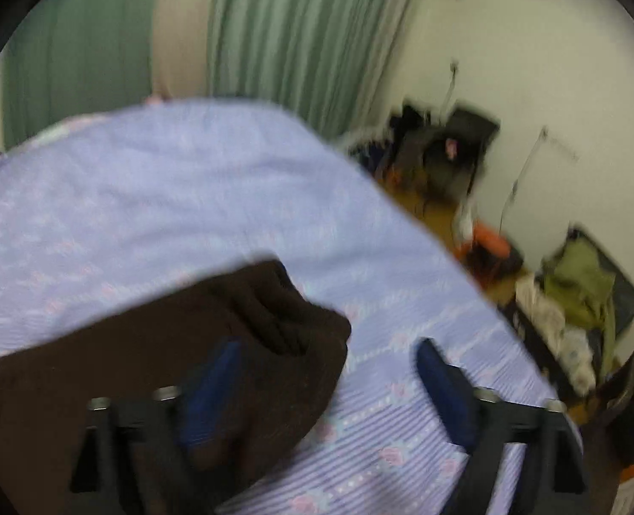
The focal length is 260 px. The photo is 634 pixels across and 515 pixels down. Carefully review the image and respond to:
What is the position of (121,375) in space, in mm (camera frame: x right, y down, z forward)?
(-166, 96, 159)

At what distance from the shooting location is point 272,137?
668 mm

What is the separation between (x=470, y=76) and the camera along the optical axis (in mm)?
1393

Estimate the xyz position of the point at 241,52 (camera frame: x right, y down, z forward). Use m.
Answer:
(-0.526, -1.399, 1.336)

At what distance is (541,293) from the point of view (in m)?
1.027

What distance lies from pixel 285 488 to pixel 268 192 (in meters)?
0.411

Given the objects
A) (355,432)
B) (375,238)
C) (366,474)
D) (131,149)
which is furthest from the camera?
(131,149)

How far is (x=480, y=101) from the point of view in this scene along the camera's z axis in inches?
55.78

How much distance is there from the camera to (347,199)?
1.588 ft

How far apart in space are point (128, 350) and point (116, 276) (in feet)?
0.338

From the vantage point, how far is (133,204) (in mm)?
328

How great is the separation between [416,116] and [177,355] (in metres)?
1.993

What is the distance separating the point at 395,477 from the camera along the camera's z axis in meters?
0.156

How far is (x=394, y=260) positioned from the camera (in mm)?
378

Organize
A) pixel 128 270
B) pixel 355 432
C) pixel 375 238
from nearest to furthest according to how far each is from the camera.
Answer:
pixel 355 432 → pixel 128 270 → pixel 375 238

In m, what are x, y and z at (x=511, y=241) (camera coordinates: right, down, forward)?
(1.373, -0.131, 1.494)

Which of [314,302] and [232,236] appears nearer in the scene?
[314,302]

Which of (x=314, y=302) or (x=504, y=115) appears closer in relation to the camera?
(x=314, y=302)

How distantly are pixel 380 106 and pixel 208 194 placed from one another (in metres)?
2.218

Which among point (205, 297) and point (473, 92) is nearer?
point (205, 297)

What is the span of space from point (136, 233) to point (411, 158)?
1.679 meters

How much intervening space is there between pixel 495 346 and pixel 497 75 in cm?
200.9

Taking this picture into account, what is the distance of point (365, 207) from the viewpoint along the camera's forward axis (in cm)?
48.1
